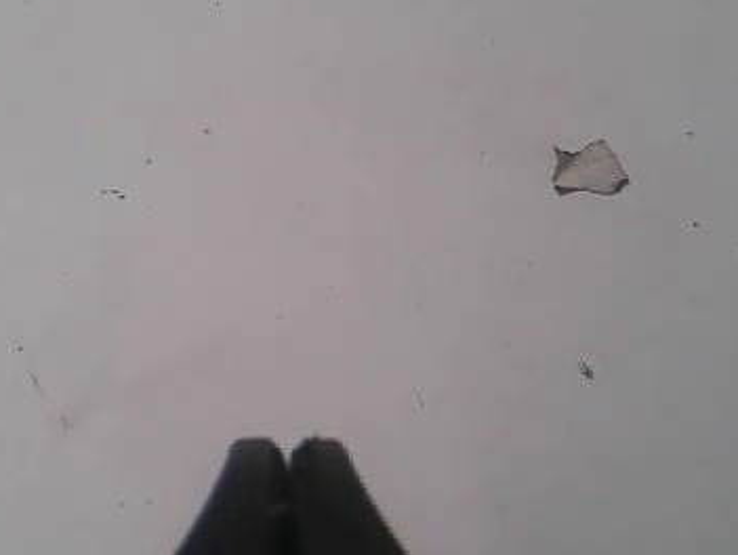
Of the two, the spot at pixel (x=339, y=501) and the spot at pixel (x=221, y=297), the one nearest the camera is the spot at pixel (x=339, y=501).
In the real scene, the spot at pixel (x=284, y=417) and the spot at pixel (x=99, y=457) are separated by 47 mm, point to point.
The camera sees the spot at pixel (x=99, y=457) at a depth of 253 mm.
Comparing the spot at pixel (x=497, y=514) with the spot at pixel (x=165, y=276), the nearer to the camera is the spot at pixel (x=497, y=514).
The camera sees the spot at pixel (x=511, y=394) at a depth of 258 mm.
